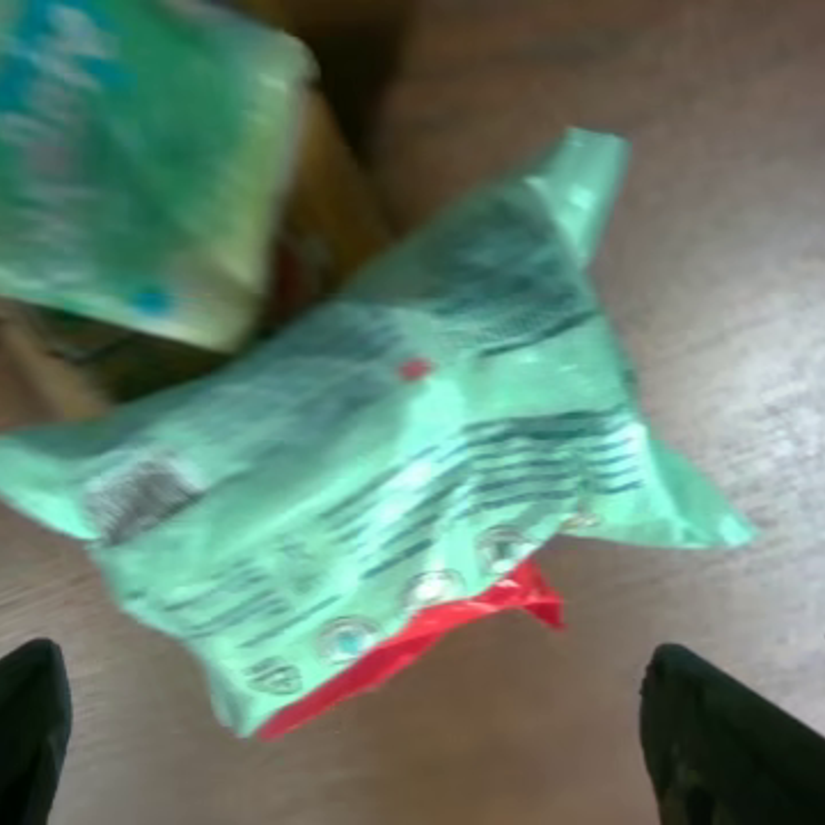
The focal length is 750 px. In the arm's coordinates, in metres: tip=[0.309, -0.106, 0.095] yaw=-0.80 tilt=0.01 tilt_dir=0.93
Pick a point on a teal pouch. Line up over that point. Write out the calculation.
Teal pouch: at (37, 138)
Spot straight below the gripper: (351, 546)
Offset right in the image ≈ -0.045 m
Offset up in the image ≈ 0.062 m
Image right, in the arm's axes = (cos(yaw), sin(yaw)) = (cos(-0.80), sin(-0.80)) = (0.697, -0.717)
Image up, in the arm's axes = (-sin(yaw), cos(yaw)) = (0.717, 0.697)
Move = offset right · image right + offset up · image up = -0.045 · (0.697, -0.717) + 0.062 · (0.717, 0.697) = (0.013, 0.075) m
Target = tip + move = (0.309, -0.106) + (0.013, 0.075) = (0.322, -0.031) m
Length of the move = √(0.013² + 0.075²) = 0.076 m
Lined up to begin with (within 0.02 m)? 0.076 ≥ 0.02, so no
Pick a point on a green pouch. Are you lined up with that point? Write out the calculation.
Green pouch: at (404, 459)
Spot straight below the gripper: (351, 546)
Offset right in the image ≈ 0.008 m
Offset up in the image ≈ 0.016 m
Image right, in the arm's axes = (cos(yaw), sin(yaw)) = (cos(-0.80), sin(-0.80)) = (0.697, -0.717)
Image up, in the arm's axes = (-sin(yaw), cos(yaw)) = (0.717, 0.697)
Move = offset right · image right + offset up · image up = 0.008 · (0.697, -0.717) + 0.016 · (0.717, 0.697) = (0.017, 0.005) m
Target = tip + move = (0.309, -0.106) + (0.017, 0.005) = (0.326, -0.101) m
Length of the move = √(0.017² + 0.005²) = 0.018 m
Lined up (within 0.02 m)? 0.018 < 0.02, so yes
